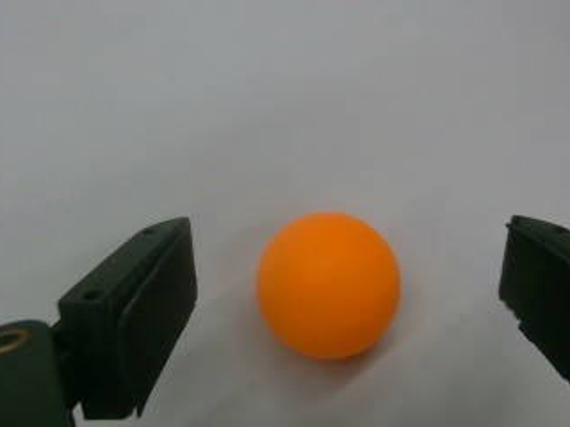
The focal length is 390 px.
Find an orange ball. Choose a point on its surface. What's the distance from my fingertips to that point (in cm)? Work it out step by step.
Where the fingertips would meet: pixel (343, 239), depth ~ 11.4 cm
Orange ball: pixel (326, 271), depth ~ 9.5 cm
Forward = object depth - fingertip depth = 9.5 - 11.4 = -1.9 cm
Right of the fingertips ~ -0.5 cm
Down from the fingertips ~ 0.7 cm
Total distance = sqrt(forward**2 + right**2 + down**2) = sqrt((-1.9)**2 + (-0.5)**2 + 0.7**2) = 2.1 cm
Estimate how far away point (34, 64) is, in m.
0.170
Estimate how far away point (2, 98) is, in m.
0.158
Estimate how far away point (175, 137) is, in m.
0.157
